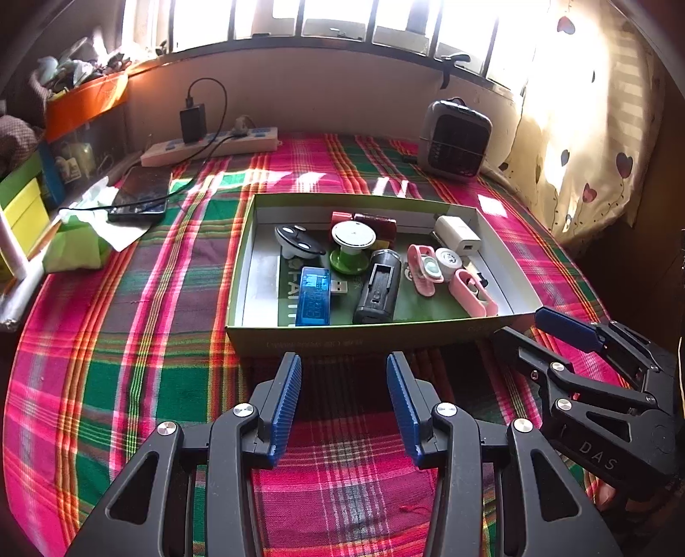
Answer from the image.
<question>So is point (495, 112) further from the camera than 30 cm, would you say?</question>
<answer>Yes.</answer>
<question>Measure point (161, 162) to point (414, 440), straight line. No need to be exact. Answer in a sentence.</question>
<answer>distance from point (161, 162) to point (414, 440) is roughly 51 cm</answer>
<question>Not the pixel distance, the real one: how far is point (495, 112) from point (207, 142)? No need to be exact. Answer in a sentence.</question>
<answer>Point (207, 142) lies at a distance from point (495, 112) of about 64 cm.</answer>
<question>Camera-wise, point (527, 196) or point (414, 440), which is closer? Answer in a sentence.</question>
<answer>Between point (527, 196) and point (414, 440), the one that comes first in depth is point (414, 440).</answer>
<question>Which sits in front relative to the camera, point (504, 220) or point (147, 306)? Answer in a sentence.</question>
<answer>Of point (504, 220) and point (147, 306), the lower depth value goes to point (147, 306).</answer>
